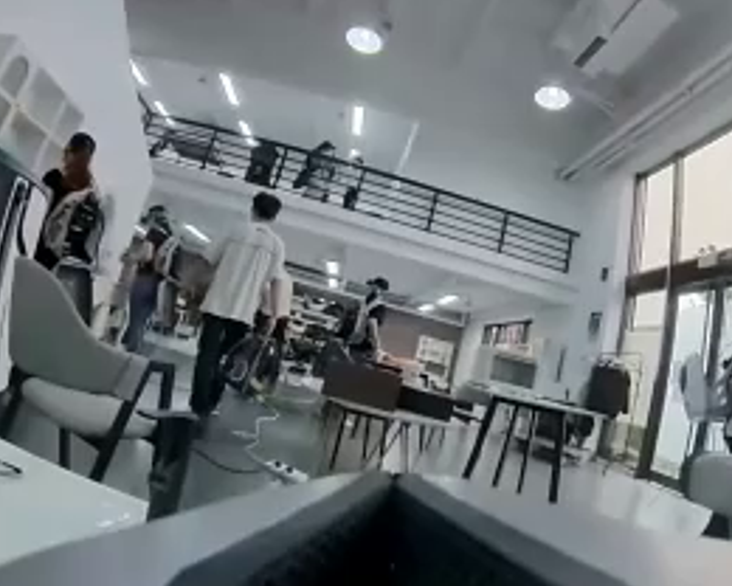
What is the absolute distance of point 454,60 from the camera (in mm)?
5513

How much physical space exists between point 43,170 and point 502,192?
19.681 ft

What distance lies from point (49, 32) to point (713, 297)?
6604mm

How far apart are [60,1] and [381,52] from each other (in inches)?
179.14

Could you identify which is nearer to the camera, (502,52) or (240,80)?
(502,52)

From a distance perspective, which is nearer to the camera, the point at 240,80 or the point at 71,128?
the point at 71,128

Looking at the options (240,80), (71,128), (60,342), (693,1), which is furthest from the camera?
(240,80)

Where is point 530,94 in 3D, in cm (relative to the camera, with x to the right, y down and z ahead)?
(242.3, -293.6, 561.1)

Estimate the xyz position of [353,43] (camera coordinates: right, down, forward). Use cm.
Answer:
(-19.4, -334.2, 515.2)

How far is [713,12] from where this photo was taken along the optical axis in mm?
3397

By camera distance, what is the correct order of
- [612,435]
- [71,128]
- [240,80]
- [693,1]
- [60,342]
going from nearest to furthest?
[60,342], [71,128], [693,1], [612,435], [240,80]

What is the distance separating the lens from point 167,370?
1067mm

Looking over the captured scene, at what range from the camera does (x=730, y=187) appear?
3.93m

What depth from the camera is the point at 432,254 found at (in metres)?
6.07

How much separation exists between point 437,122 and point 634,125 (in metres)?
2.99

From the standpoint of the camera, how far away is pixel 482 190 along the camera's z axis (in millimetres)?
6442

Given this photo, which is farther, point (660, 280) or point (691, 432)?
point (660, 280)

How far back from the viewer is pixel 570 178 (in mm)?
6403

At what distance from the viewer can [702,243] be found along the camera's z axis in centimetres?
424.1

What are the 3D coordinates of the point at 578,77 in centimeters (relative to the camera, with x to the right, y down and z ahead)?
(299.8, -304.8, 515.9)

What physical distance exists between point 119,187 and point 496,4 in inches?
192.77

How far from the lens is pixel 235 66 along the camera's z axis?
612.1 centimetres

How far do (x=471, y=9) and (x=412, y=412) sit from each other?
218.83 inches
